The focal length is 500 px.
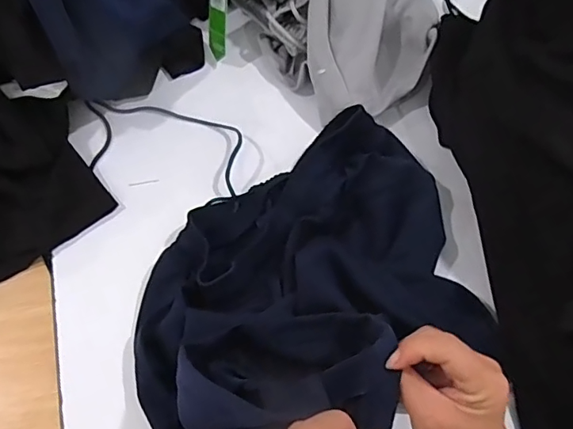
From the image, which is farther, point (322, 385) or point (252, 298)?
point (252, 298)

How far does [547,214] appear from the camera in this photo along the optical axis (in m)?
0.455

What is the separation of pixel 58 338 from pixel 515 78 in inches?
19.83

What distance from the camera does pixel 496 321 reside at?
0.498 metres

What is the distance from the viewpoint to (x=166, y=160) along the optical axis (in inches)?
23.01

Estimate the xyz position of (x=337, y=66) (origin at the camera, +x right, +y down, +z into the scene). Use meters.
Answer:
(0.058, -0.171, 0.600)

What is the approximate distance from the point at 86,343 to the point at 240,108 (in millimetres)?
326

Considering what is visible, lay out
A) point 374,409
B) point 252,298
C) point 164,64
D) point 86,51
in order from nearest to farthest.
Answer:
1. point 374,409
2. point 252,298
3. point 86,51
4. point 164,64

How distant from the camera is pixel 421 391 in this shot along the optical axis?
1.009 ft

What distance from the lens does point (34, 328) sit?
1.615ft

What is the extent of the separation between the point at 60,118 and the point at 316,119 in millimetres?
291

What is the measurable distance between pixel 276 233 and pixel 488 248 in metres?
0.219

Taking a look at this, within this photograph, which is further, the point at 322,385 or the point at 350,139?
the point at 350,139

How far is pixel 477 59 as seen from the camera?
0.523 m

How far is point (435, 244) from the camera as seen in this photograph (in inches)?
20.93

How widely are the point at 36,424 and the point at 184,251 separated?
0.704ft

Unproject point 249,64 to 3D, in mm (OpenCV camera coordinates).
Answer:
(-48, -188, 647)

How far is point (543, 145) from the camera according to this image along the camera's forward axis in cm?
45.4

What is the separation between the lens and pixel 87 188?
0.551m

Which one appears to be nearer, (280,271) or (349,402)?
(349,402)

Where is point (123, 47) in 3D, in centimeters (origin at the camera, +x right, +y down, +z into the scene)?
(-18.3, -18.6, 57.2)

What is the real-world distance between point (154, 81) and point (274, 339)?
1.211 ft

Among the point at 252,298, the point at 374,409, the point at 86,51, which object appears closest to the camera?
the point at 374,409
